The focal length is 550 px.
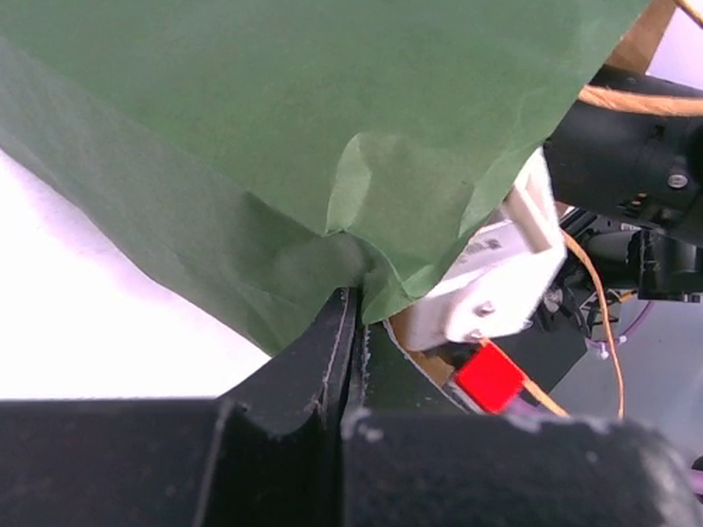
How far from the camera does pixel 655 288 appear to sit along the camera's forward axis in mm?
498

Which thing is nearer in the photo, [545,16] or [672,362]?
[545,16]

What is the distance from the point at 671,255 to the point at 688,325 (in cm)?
31.9

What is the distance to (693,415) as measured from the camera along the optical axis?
0.733 meters

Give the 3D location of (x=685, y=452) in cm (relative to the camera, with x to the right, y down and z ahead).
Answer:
(44.5, 25.2, 71.8)

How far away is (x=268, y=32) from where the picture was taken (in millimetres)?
144

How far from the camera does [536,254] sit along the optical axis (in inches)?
6.00

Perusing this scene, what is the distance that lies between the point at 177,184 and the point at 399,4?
0.076 m

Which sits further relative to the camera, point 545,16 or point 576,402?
point 576,402

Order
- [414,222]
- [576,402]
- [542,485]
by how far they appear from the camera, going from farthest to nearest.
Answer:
[576,402] > [414,222] > [542,485]

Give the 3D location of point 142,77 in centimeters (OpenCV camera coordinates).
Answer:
(-5.5, -4.9, 14.5)

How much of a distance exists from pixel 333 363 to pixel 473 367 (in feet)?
0.339

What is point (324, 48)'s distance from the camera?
0.459ft

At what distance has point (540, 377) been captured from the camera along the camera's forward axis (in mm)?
553

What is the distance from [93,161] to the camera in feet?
0.576

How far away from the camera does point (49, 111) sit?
0.173 meters

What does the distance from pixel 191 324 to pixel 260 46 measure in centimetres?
24.6

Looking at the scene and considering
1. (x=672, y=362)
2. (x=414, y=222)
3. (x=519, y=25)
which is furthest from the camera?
(x=672, y=362)

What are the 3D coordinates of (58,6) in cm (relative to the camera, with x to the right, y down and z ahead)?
(-8.7, -7.7, 16.4)

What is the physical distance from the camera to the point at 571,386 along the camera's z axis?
58.3cm

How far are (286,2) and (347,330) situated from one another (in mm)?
94

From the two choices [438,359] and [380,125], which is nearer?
[380,125]

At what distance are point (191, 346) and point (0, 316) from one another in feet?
0.344
